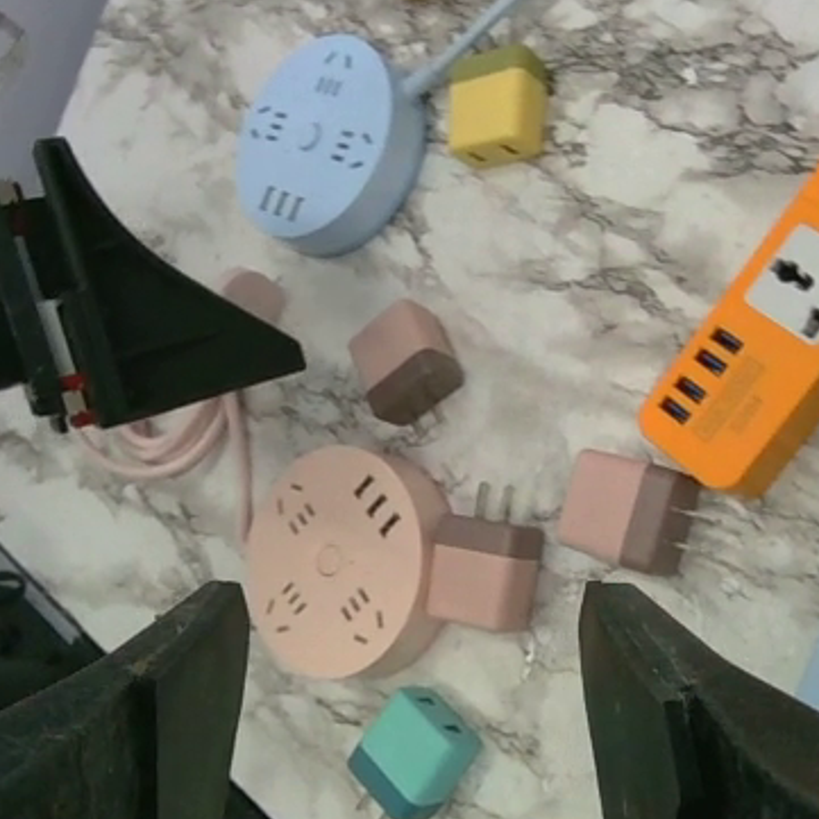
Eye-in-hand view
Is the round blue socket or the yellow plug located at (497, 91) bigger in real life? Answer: the round blue socket
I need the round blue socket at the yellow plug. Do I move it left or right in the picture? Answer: right
